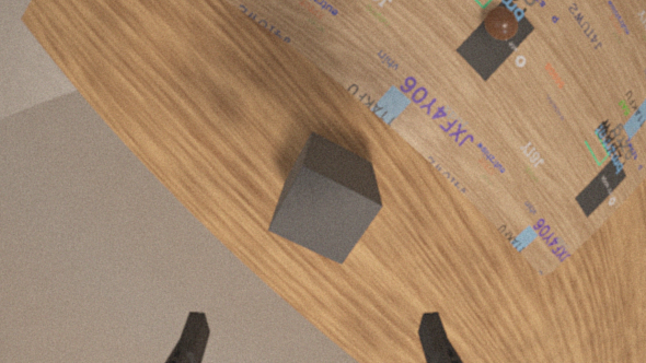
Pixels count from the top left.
> in my own camera frame should I move up or down so I'm pointing straight at the block
Up
> Along the line the hand is pointing, how far ahead of the fingertips does the ball lie? A rough figure will do.
Around 14 cm
> The ball, relative to the gripper: left side or right side?
Right
> Give the horizontal offset in the image from the fingertips to the surface at (463, 203). A rough figure will do.
Right by 14 cm
> what sideways move puts the gripper in line with the surface at (563, 171)? A rough figure will do.
Right by 24 cm
> What depth does the camera see the block at? A rough figure will do.
Around 22 cm
